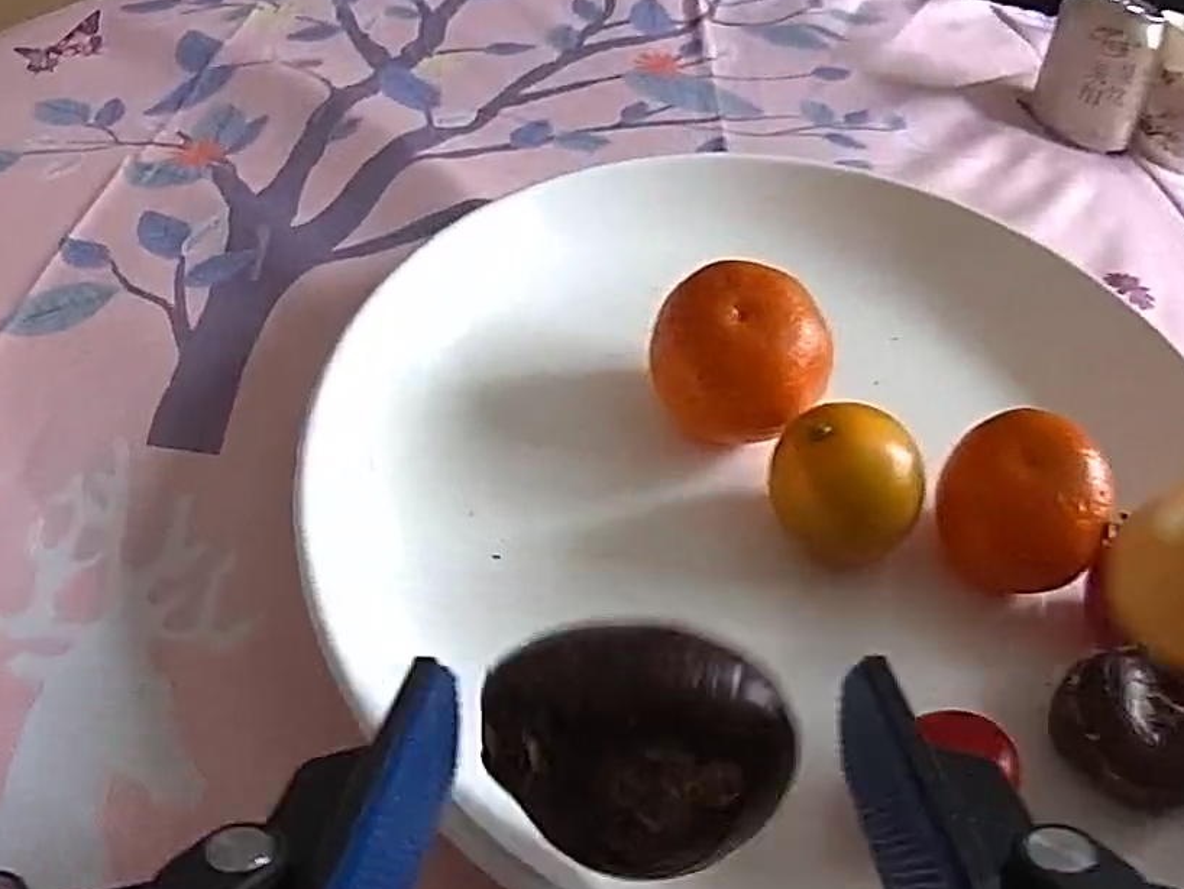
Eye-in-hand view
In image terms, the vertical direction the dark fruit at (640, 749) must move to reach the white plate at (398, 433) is up.
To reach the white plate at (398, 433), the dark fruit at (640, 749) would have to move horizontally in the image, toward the left.
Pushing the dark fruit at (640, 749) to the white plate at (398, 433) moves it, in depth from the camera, farther
